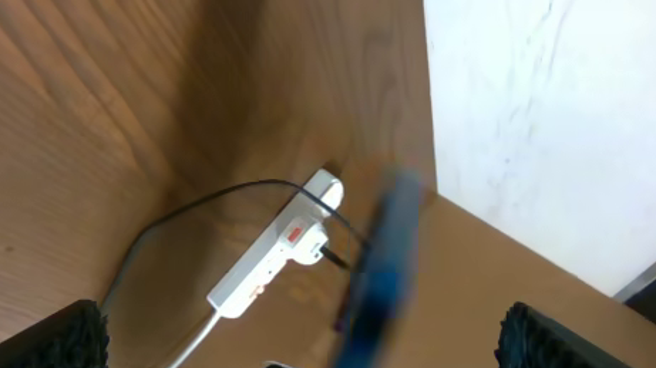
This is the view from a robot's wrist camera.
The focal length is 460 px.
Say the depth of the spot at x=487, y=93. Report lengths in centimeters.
59.7
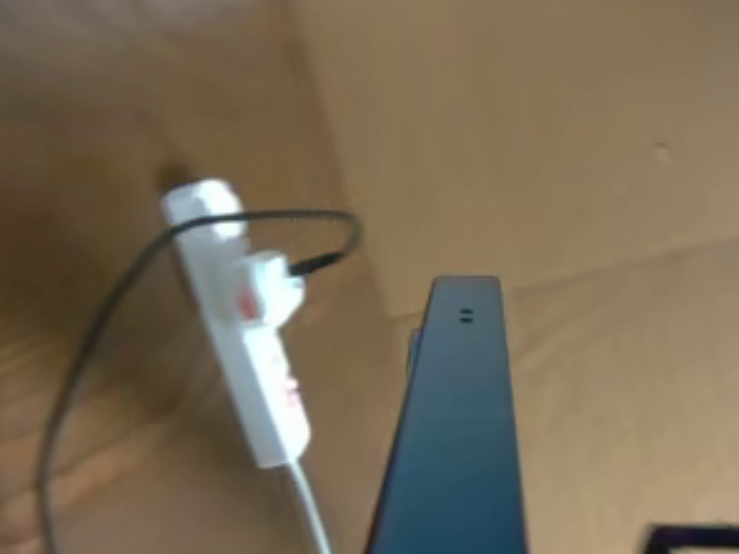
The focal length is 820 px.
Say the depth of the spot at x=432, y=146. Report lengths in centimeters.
94.1
